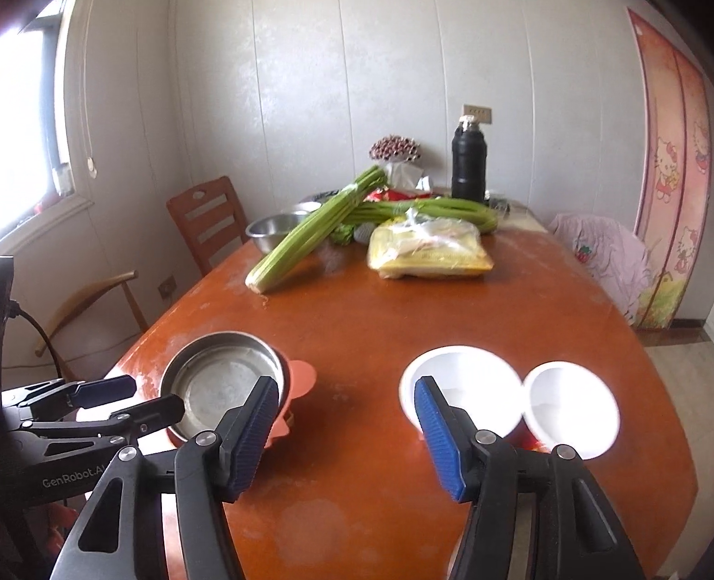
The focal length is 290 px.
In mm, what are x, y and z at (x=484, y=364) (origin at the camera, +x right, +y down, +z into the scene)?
(122, 69, 247)

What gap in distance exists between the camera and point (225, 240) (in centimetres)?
121.5

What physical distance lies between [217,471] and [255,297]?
1.438 ft

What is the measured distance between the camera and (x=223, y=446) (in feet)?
0.223

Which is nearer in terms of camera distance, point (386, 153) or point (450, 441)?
point (450, 441)

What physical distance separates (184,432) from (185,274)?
1295 mm

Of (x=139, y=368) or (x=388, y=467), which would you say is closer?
(x=388, y=467)

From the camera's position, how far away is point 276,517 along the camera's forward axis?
170 mm

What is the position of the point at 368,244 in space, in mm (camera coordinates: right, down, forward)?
(24, -99, 620)

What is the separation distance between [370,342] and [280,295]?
7.67 inches

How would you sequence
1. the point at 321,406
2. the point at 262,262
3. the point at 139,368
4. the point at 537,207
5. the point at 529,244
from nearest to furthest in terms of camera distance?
1. the point at 321,406
2. the point at 139,368
3. the point at 262,262
4. the point at 529,244
5. the point at 537,207

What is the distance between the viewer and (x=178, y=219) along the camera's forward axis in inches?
36.93

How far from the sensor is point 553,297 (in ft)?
1.351

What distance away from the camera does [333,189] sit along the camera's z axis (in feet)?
3.976

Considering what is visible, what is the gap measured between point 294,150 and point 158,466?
1288 millimetres

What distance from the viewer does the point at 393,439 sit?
236mm

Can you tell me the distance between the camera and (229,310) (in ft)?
1.453

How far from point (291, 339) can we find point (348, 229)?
338mm

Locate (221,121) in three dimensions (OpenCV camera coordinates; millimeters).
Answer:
(-633, -817, 1077)

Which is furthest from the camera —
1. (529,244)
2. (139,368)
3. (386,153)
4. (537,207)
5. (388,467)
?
(537,207)

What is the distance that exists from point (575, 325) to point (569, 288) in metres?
0.125

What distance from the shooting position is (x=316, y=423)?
0.840 ft

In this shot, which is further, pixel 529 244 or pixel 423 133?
pixel 423 133
